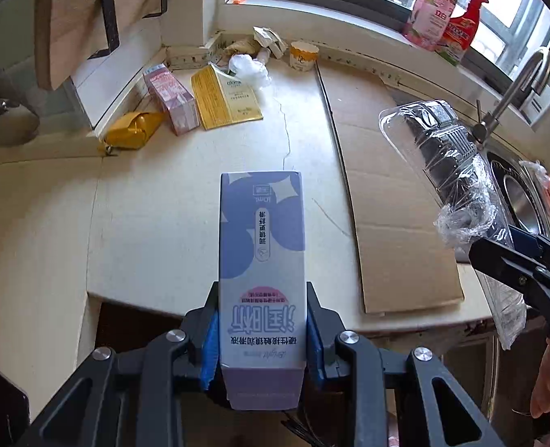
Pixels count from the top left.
[request] Is the point at (266, 163) in excess of 50 cm from the lens?
A) Yes
B) No
[reply] B
[request] Can you tell how far the lilac carton at (261, 261) is from the camera?
A) 10.0 cm
B) 22.0 cm
[reply] A
[request] Estimate depth: the point at (116, 307).
A) 15.8 cm
B) 25.3 cm
[reply] B
[request] Say how far the lilac carton at (261, 261) is from the point at (299, 48).
A) 89.2 cm
B) 46.0 cm
C) 173.1 cm
D) 335.7 cm
[reply] B
[request] Which has the lower depth value, the point at (100, 231) or the point at (299, 48)?
A) the point at (100, 231)
B) the point at (299, 48)
[reply] A
[request] Is it the point at (305, 128) or the point at (325, 186) that's farther from the camera?
A) the point at (305, 128)
B) the point at (325, 186)
[reply] A
[request] Report the depth value at the point at (112, 102).
A) 42.3 cm
B) 27.0 cm
[reply] B
